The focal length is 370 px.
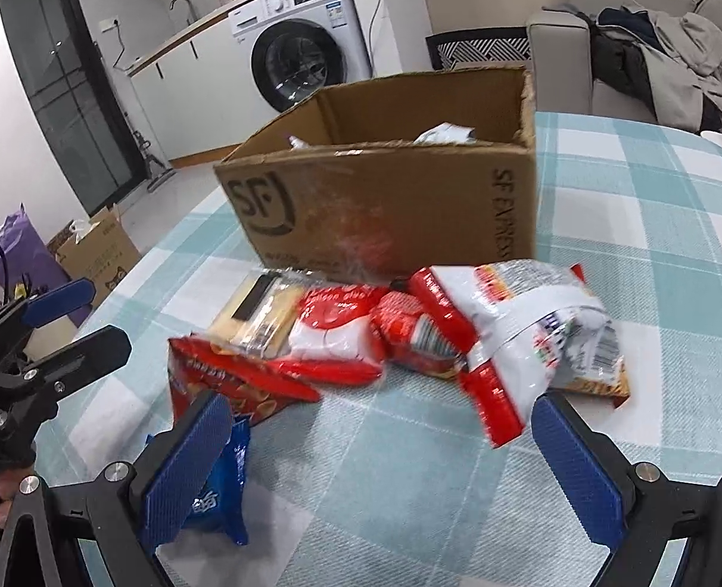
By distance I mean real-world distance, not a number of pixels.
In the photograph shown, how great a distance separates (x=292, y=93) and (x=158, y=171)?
166.9 cm

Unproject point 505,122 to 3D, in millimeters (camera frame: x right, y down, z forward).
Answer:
(136, -164, 303)

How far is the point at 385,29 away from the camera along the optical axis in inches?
54.00

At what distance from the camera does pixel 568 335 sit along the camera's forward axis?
0.145m

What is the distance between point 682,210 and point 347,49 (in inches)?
65.98

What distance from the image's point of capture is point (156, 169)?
106.19 inches

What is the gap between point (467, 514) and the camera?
15.6cm

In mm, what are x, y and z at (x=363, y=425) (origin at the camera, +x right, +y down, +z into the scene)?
(1, 79, 210)

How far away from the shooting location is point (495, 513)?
0.498 ft

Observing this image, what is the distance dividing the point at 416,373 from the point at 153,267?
383 mm

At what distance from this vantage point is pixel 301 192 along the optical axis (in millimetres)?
243

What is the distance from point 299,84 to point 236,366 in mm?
2019

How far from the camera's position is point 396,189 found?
207 mm

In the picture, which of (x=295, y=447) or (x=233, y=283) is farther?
(x=233, y=283)

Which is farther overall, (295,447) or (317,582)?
(295,447)

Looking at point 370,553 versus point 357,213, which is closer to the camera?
point 370,553

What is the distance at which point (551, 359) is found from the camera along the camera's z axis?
0.142m

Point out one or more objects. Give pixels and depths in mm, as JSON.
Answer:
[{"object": "bigger white-and-red bag", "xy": [532, 333], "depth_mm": 146}, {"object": "red-and-white bag", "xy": [335, 333], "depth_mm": 230}, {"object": "blue cookie pack", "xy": [227, 494], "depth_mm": 172}, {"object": "red pack", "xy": [227, 381], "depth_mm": 198}, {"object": "open cardboard box", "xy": [395, 214], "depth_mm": 222}, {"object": "yellow cracker pack", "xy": [258, 315], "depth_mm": 278}]
